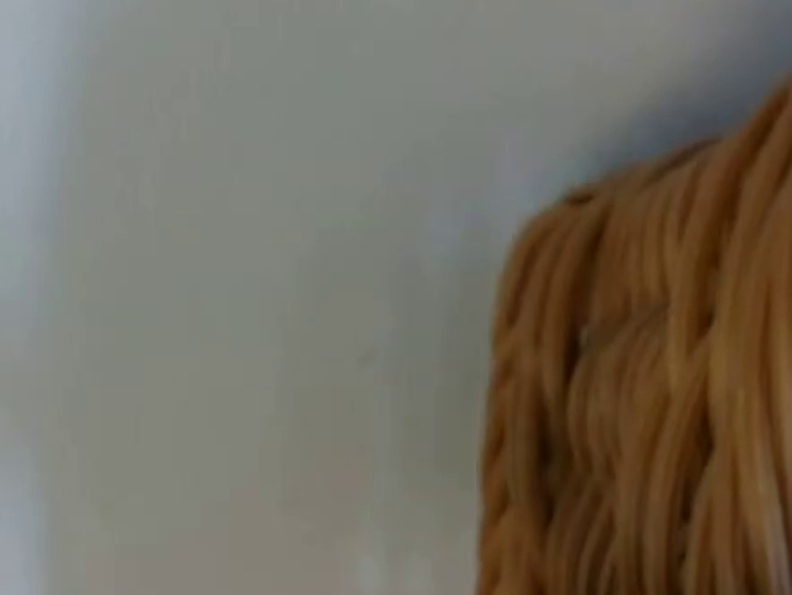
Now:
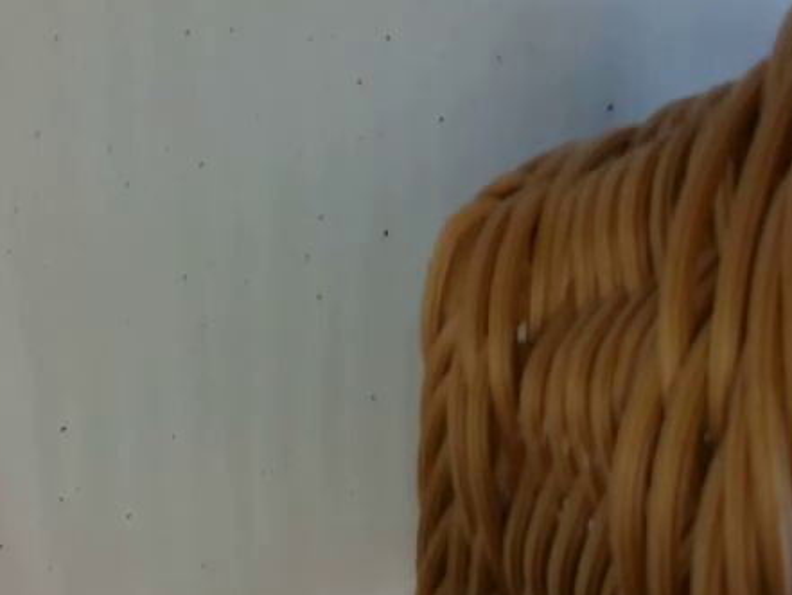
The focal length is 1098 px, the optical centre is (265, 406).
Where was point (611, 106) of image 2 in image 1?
out of view
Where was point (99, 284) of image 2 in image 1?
[397, 182]
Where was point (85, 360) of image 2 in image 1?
[380, 278]
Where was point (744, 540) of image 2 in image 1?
moved
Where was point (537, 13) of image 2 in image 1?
out of view
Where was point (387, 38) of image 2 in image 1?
out of view
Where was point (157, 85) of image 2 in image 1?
out of view
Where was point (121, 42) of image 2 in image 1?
out of view
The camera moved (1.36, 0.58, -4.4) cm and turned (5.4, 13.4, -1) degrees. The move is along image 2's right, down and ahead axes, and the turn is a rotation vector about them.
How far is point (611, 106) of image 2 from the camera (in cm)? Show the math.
In image 1: out of view, so can't triangulate
Depth by eye: about 29.3 cm
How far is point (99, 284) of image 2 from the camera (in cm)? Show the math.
In image 1: (397, 182)
Lens distortion: small
Without the rotation = (397, 182) rotated by (-5.4, -13.4, 1) degrees = (142, 289)
Shift in x = 142 - 99 = 43 px
Pixels from centre = 142 - 265 = -123 px
Depth = (focal length * move right - pixels from centre * move ahead) / shift = (1098 * 1.36 - (-123) * (-4.4)) / 43 = (1493.28 - 541.2) / 43 = 952.08 / 43 = 22.1 cm
